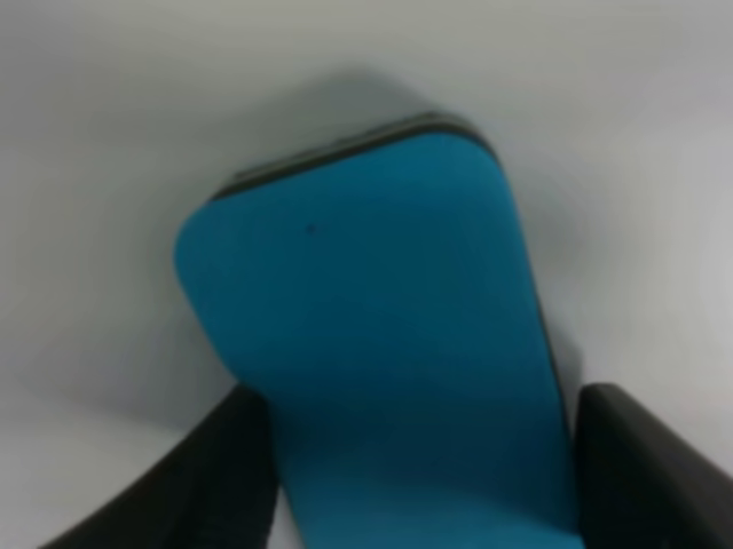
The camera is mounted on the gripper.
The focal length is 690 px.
Q: i need the depth for the spot at column 688, row 281
In centimeters, please. Roughly is fine. Format: JSON
A: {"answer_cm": 12}
Q: Check whether the distance from the camera to the spot at column 329, row 213 is below 17 cm. Format: JSON
A: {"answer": true}
Q: How far from the spot at column 329, row 213 is the spot at column 290, row 397? In centimeters, please. Roughly is fine. Format: JSON
A: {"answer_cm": 3}
Q: Now find how far the spot at column 431, row 223 is from the spot at column 688, row 281. In centimeters, please. Roughly is fine. Format: JSON
A: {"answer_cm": 5}
